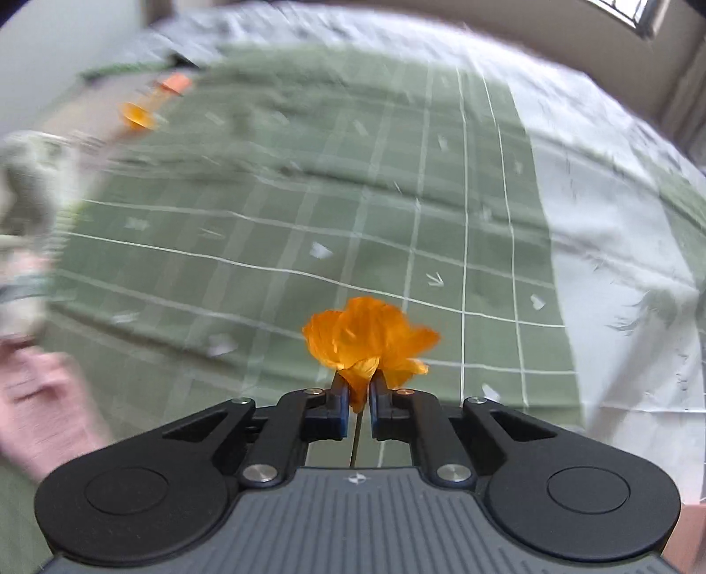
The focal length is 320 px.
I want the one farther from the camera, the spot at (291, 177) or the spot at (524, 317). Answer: the spot at (291, 177)
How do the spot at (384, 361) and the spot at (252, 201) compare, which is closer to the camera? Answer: the spot at (384, 361)
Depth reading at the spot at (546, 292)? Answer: 0.272 m
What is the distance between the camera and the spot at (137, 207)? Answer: 0.282 m
